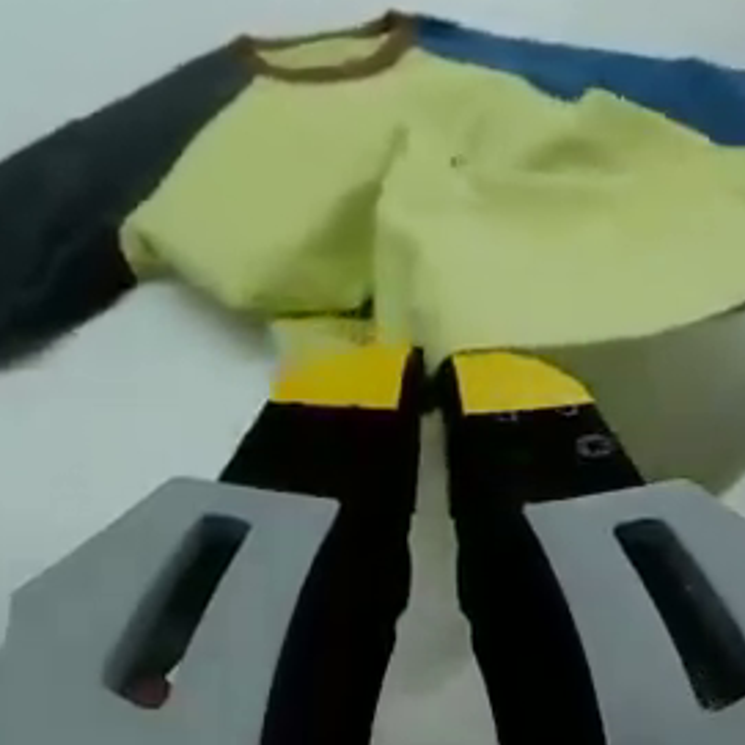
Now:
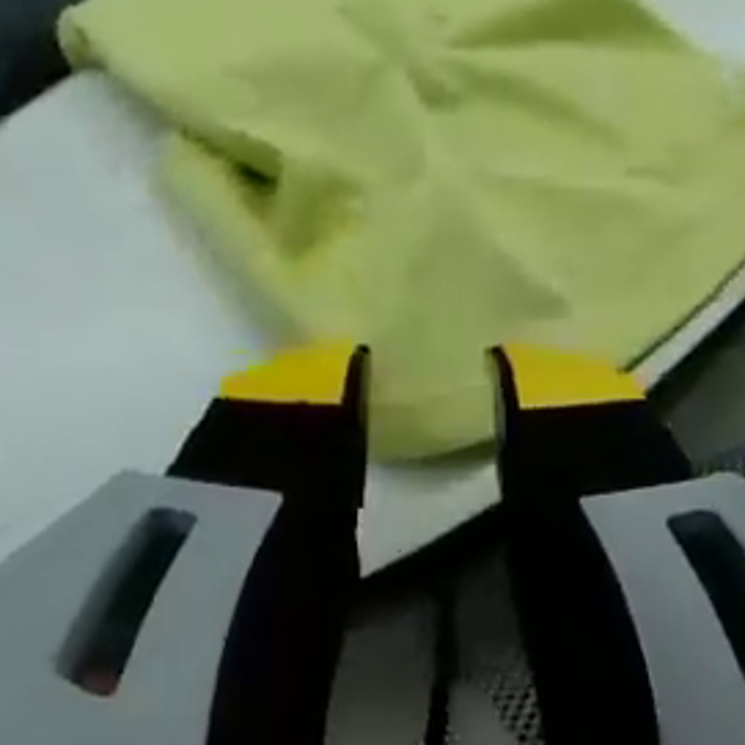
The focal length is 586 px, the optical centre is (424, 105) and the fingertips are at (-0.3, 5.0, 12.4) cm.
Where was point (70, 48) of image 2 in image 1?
[134, 259]
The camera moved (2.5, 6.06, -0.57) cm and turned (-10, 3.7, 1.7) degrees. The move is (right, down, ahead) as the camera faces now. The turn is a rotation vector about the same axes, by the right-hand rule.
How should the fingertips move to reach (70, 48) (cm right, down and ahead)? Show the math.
In image 1: (134, 259)
Lens distortion: too large to triangulate
Estimated depth ~ 25.0 cm
Right of the camera ~ -17.5 cm
Down from the camera ~ -2.8 cm
Offset = (right, down, depth) - fingertips = (-17.5, -2.8, 25.0) - (-0.3, 5.0, 12.4) = (-17.2, -7.8, 12.6) cm
Between the fingers? no
